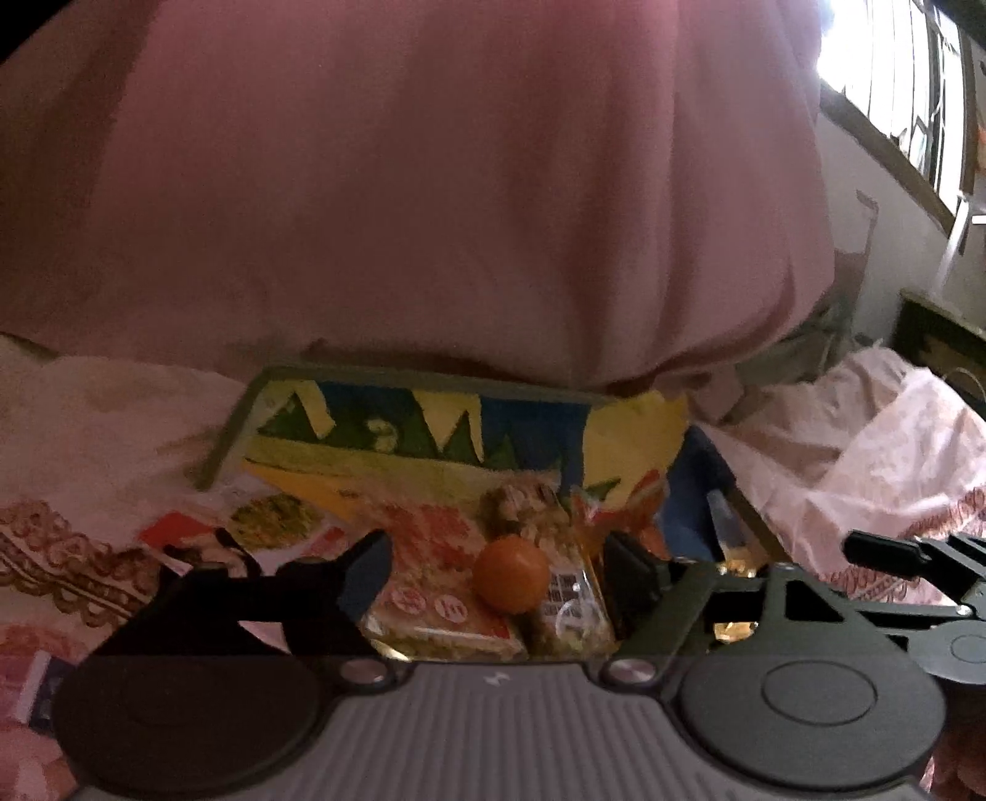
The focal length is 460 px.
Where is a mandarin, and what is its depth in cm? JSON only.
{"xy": [510, 573], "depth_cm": 18.5}
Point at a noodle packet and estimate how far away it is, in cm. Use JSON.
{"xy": [432, 592], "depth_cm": 17.6}
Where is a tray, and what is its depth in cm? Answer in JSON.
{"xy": [395, 378], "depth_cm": 35.5}
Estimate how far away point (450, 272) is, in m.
0.434
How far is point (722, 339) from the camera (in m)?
0.464
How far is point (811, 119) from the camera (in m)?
0.356
